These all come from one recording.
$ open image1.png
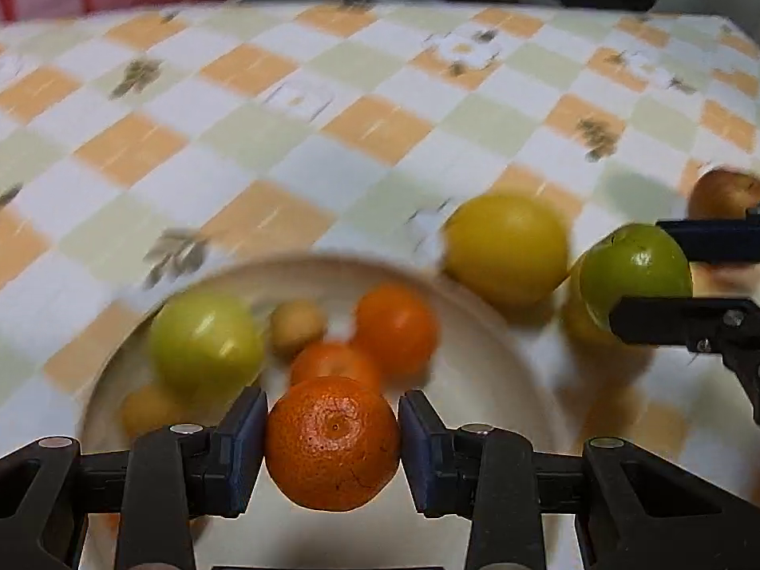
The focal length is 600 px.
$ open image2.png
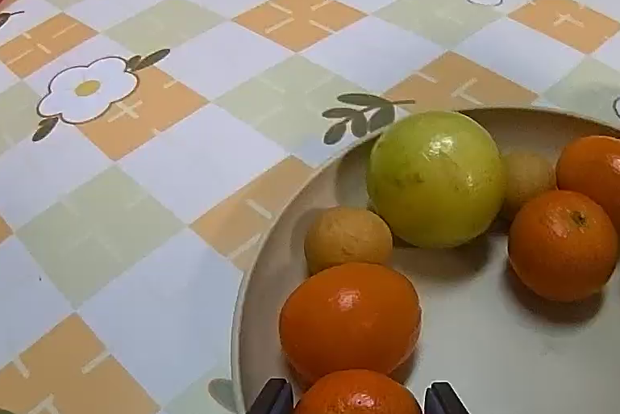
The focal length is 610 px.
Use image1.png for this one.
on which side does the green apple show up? Left.
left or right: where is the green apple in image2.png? Right.
